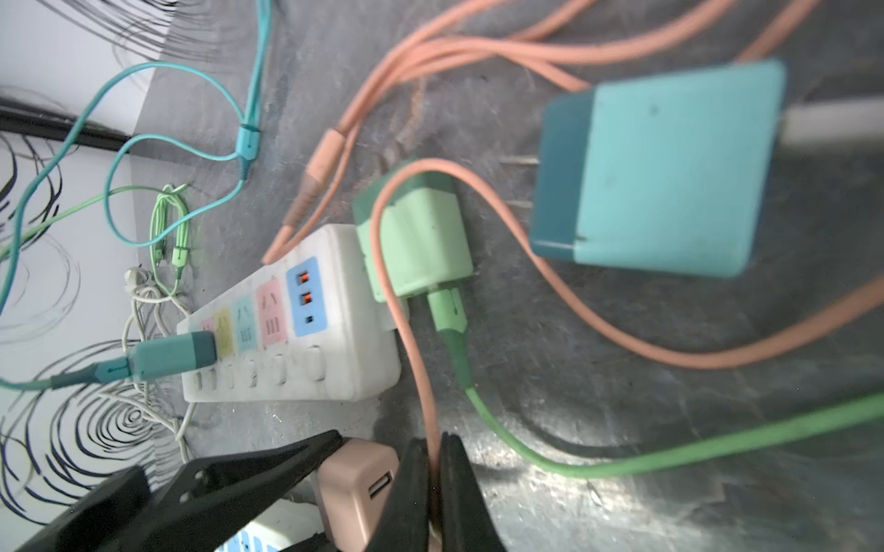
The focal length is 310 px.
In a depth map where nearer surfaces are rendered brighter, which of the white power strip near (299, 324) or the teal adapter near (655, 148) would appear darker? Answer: the white power strip
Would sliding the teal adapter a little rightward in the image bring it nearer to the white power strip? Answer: no
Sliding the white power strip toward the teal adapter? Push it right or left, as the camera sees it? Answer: right
